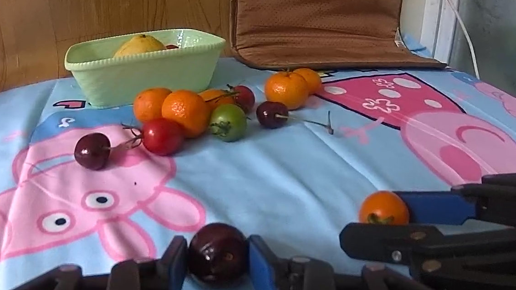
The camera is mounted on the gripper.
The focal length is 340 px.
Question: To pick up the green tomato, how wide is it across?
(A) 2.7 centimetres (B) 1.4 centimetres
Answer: A

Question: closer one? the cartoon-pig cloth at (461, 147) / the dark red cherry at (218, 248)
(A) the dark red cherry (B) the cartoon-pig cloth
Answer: A

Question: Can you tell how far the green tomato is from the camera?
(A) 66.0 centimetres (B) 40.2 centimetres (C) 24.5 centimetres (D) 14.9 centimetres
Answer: C

